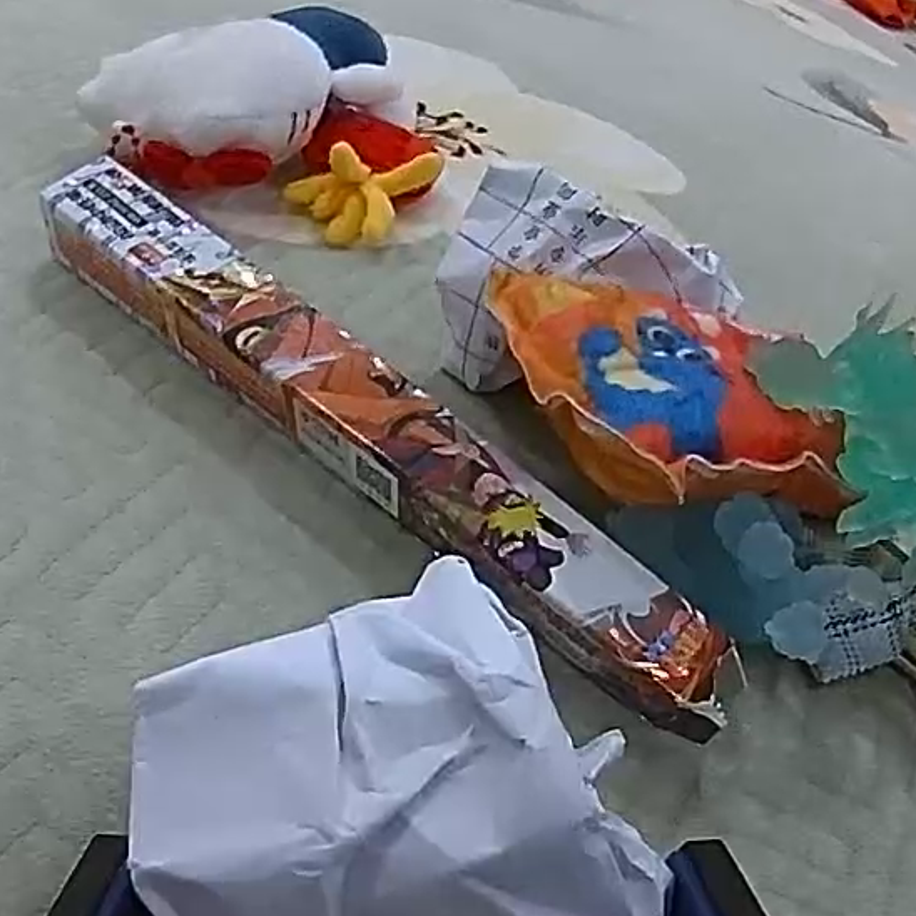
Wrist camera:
Does the width of the small salmon carton at pixel <156, 259> exceed 0.008 m? Yes or no? Answer: Yes
Keeping the camera still, which direction would the small salmon carton at pixel <156, 259> have to move to be centred left-to-right in the image? Answer left or right. Answer: Right
